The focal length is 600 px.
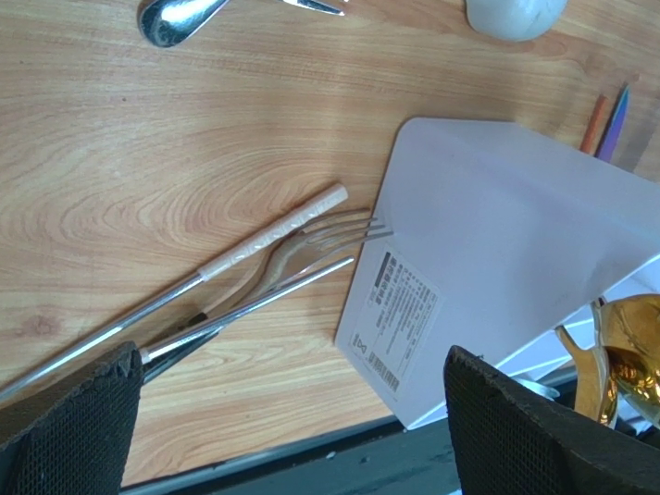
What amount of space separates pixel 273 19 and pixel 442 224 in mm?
115

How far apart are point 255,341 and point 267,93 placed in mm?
134

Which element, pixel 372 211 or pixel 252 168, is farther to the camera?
pixel 372 211

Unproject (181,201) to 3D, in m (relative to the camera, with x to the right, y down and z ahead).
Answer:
(-0.062, -0.019, 0.249)

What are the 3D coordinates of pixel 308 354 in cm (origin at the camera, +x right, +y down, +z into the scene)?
(-1.3, 6.3, 34.9)

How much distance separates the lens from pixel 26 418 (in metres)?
0.090

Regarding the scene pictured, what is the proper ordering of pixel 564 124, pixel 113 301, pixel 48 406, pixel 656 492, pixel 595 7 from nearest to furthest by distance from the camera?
pixel 656 492 → pixel 48 406 → pixel 113 301 → pixel 595 7 → pixel 564 124

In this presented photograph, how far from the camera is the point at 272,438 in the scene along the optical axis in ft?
1.225

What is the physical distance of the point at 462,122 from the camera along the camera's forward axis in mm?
311

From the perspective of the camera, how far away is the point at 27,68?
0.629 feet

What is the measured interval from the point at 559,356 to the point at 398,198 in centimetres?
12.2

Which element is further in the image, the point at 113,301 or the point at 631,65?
the point at 631,65

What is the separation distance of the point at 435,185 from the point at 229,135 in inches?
3.84

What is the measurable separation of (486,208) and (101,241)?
0.160 metres

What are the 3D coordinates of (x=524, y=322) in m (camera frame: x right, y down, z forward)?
(0.078, 0.030, 0.245)

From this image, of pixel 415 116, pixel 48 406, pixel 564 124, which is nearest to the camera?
pixel 48 406

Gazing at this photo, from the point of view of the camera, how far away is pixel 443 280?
0.280 metres

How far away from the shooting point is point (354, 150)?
0.290 m

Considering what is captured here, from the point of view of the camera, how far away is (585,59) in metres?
0.355

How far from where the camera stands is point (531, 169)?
25.8 centimetres

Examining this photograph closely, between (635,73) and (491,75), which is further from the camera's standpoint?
(635,73)

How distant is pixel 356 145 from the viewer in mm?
290

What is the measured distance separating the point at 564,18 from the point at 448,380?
0.839 feet
